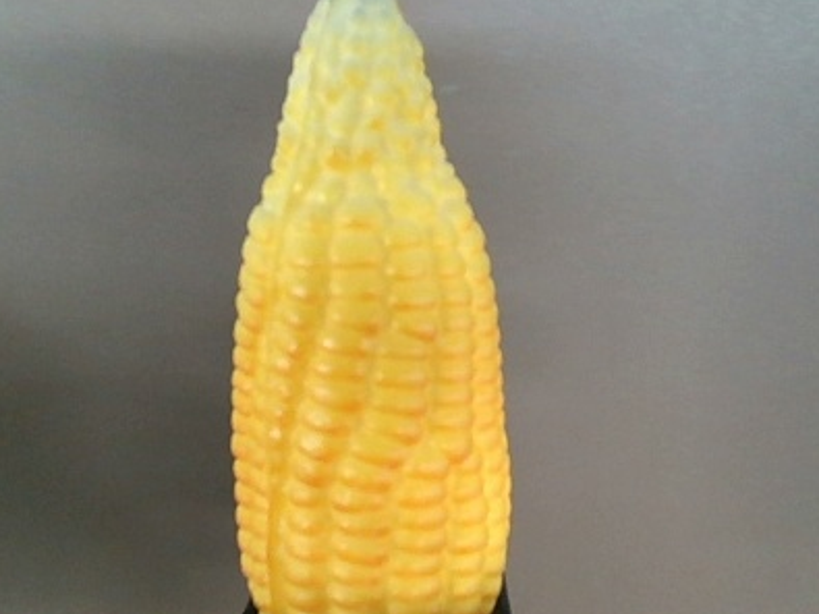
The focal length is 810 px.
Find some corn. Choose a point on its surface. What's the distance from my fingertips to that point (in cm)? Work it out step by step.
Where the fingertips would meet: pixel (383, 608), depth ≈ 16.4 cm
Corn: pixel (370, 397), depth ≈ 11.1 cm
Forward = object depth - fingertip depth = 11.1 - 16.4 = -5.3 cm
Right of the fingertips ≈ 0.2 cm
Down from the fingertips ≈ -4.9 cm
Distance = √(forward² + right² + down²) = √((-5.3)² + 0.2² + (-4.9)²) = 7.2 cm
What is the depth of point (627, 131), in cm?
29.3
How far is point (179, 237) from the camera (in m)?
0.32
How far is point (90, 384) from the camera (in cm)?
35.2
